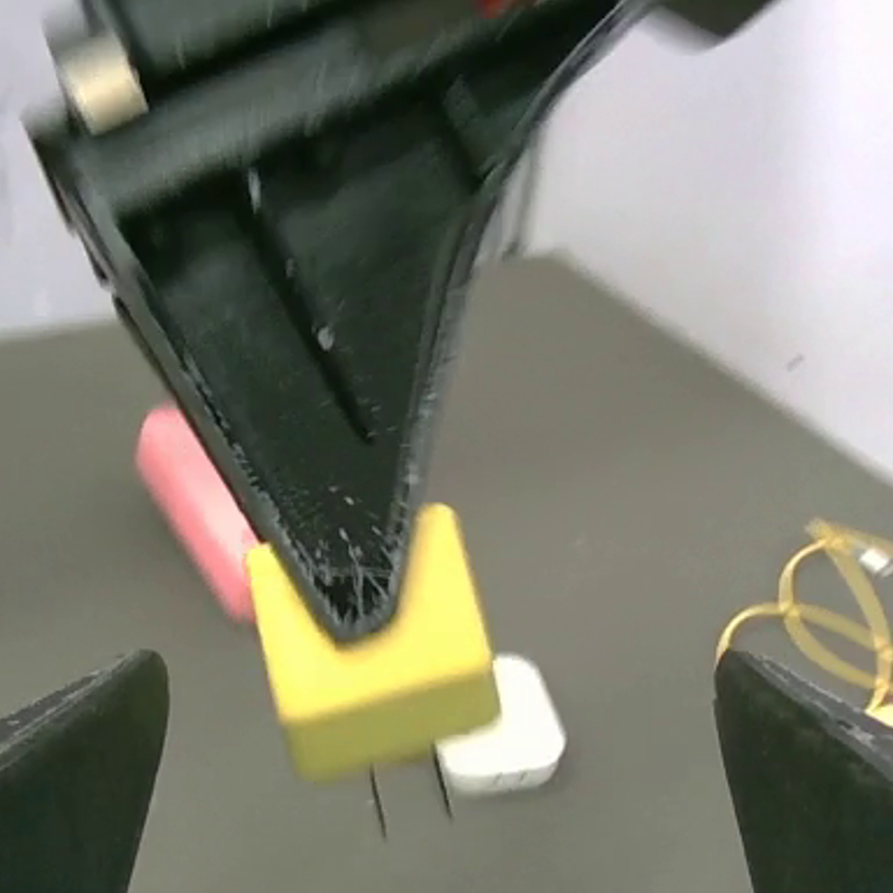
To tow the pink power strip near column 177, row 470 farther from the white block near column 515, row 754, which way should the robot drag it, left or right?
left
If the pink power strip near column 177, row 470 were pushed sideways until it fit snugly against the white block near column 515, row 754, which way would it travel in the photo, left or right?
right
